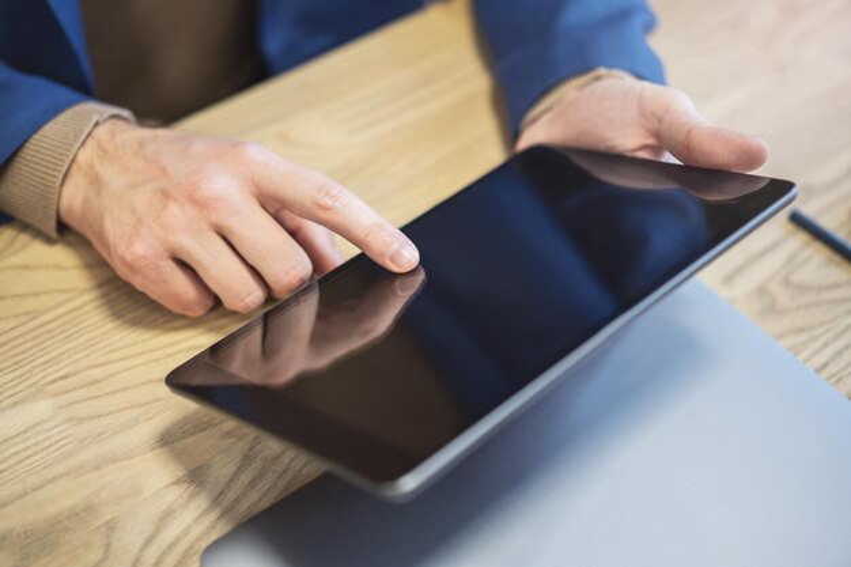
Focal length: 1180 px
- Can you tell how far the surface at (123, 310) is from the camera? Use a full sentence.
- The depth of the surface at (123, 310) is 20.2 inches.
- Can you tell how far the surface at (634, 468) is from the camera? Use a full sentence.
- The depth of the surface at (634, 468) is 17.5 inches.
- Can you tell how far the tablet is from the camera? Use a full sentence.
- The depth of the tablet is 17.4 inches.
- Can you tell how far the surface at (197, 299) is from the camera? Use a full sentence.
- The depth of the surface at (197, 299) is 19.7 inches.
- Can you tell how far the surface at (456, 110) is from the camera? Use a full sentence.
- The depth of the surface at (456, 110) is 24.5 inches.
